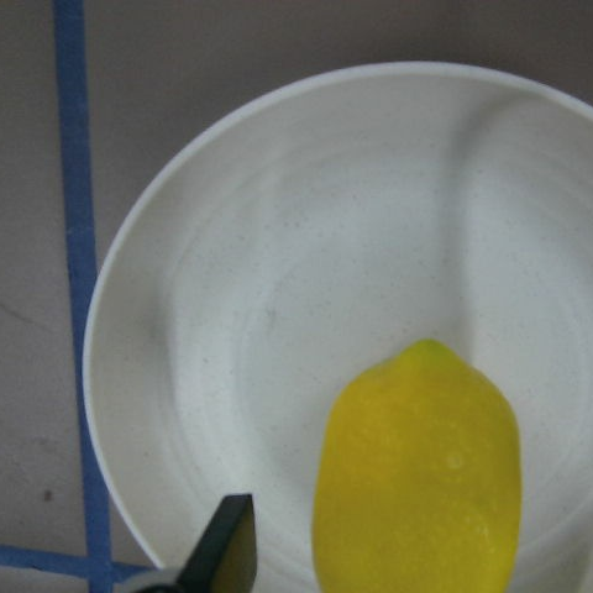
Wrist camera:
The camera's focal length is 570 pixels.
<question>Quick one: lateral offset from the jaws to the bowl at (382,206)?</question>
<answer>Left 1.2 centimeters.</answer>
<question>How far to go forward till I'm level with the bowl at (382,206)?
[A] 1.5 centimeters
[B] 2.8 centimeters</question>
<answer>B</answer>
